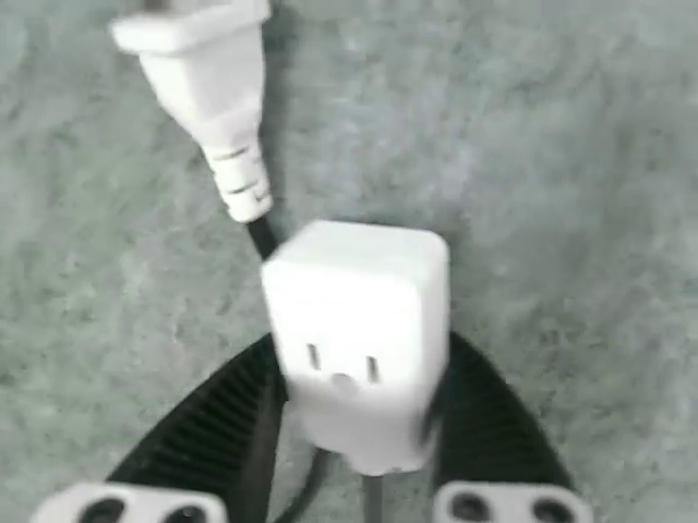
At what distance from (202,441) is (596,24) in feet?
0.339

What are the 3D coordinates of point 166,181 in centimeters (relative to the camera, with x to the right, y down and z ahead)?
(-3.5, -1.5, 9.8)

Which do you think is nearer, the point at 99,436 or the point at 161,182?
the point at 161,182

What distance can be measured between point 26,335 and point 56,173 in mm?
41

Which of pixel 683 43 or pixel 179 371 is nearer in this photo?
pixel 683 43

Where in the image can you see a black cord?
[259, 234]

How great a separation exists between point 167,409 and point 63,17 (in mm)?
88

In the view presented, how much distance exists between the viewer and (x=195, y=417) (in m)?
0.093

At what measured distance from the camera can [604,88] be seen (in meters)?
0.096

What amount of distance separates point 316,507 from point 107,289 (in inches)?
3.39

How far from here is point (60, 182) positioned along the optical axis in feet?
0.318

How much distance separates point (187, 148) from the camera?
96mm

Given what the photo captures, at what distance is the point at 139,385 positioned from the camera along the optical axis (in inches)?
4.73

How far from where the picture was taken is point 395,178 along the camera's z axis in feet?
0.331

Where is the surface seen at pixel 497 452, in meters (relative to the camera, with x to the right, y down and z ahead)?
(0.026, 0.034, 0.085)

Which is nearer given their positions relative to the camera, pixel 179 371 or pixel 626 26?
pixel 626 26

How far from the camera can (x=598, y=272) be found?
114mm

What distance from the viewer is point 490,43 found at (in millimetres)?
90
